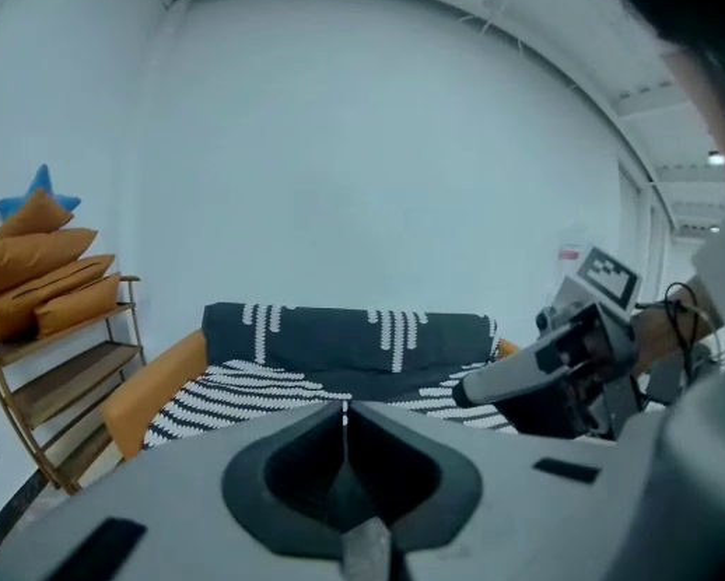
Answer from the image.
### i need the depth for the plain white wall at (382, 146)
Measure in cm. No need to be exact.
Roughly 92 centimetres.

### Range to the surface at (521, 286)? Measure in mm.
Roughly 1225 millimetres.

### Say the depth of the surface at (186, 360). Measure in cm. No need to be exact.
Roughly 62 centimetres.

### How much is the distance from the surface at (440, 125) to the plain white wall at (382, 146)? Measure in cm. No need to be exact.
Roughly 37 centimetres.

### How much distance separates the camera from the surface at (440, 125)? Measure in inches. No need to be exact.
Roughly 37 inches.

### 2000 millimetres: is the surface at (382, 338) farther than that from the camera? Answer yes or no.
No.

